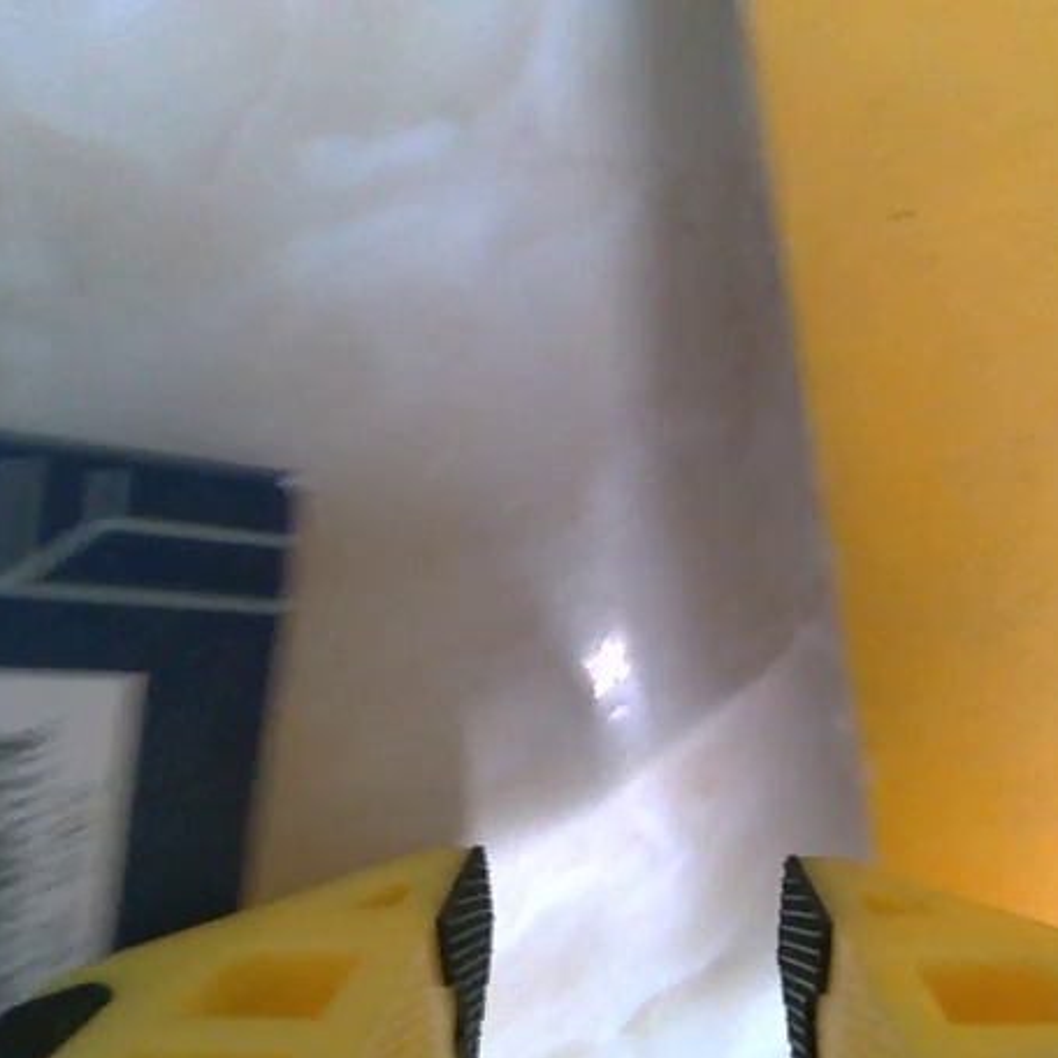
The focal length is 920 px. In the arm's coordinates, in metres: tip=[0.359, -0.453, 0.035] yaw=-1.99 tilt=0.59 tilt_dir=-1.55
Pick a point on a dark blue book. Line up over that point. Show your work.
Dark blue book: at (228, 720)
Going straight down, the gripper lands at: (574, 838)
Offset right in the image ≈ -0.035 m
Offset up in the image ≈ 0.023 m
Image right, in the arm's axes = (cos(yaw), sin(yaw)) = (cos(-1.99), sin(-1.99)) = (-0.407, -0.913)
Image up, in the arm's axes = (-sin(yaw), cos(yaw)) = (0.913, -0.407)
Move = offset right × image right + offset up × image up = -0.035 × (-0.407, -0.913) + 0.023 × (0.913, -0.407) = (0.035, 0.023) m
New position = tip + move = (0.359, -0.453) + (0.035, 0.023) = (0.394, -0.430) m
Distance to move = √(0.035² + 0.023²) = 0.042 m
Lined up to begin with (within 0.02 m)? 0.042 ≥ 0.02, so no
